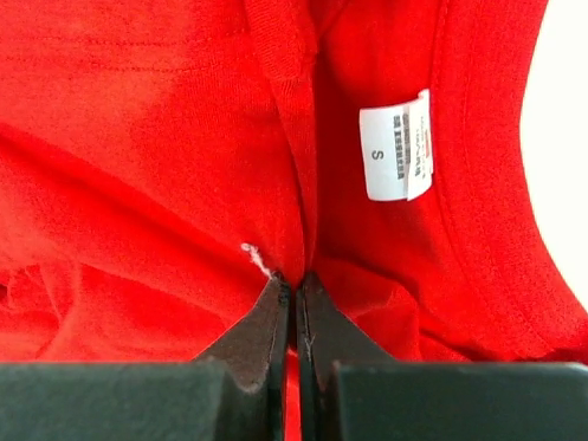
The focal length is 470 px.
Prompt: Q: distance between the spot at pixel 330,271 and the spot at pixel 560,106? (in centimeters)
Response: 7.9

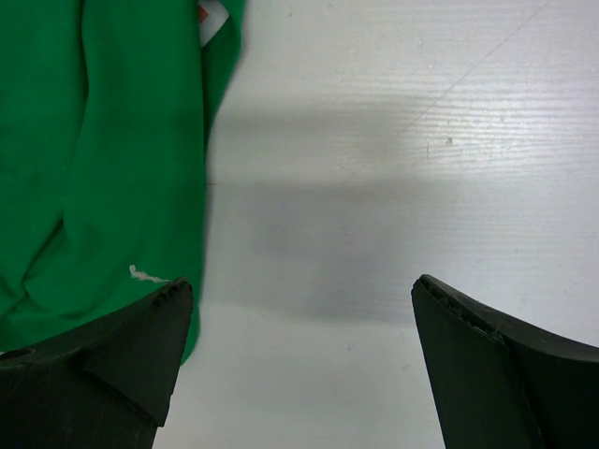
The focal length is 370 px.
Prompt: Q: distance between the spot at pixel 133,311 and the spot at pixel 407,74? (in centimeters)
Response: 18.4

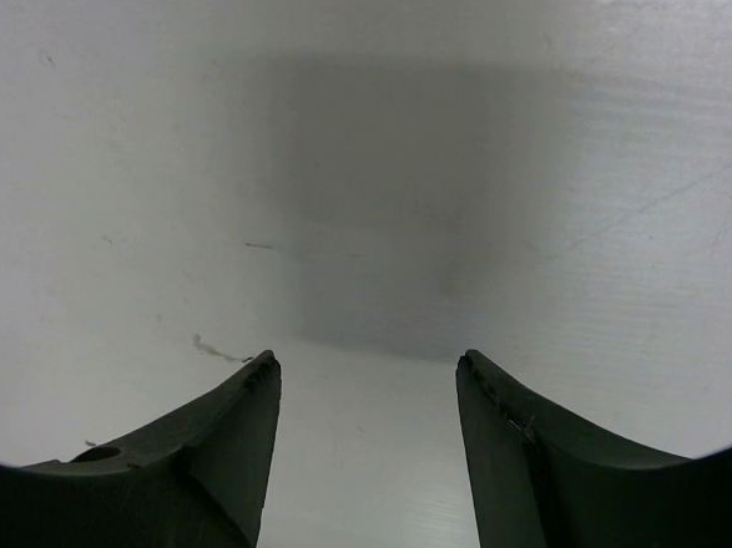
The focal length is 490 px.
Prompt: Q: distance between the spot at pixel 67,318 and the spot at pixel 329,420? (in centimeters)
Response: 12.6

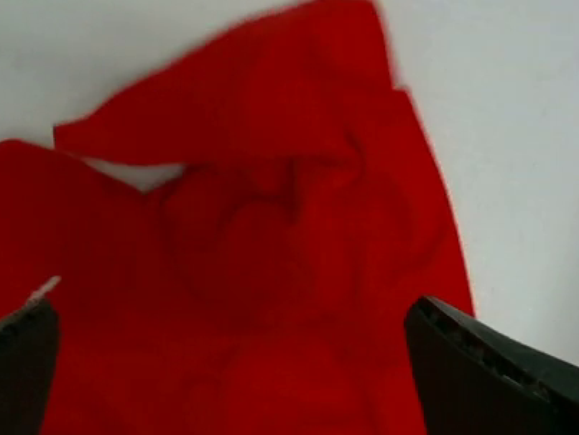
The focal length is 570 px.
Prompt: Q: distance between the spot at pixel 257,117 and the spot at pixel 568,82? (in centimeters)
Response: 15.4

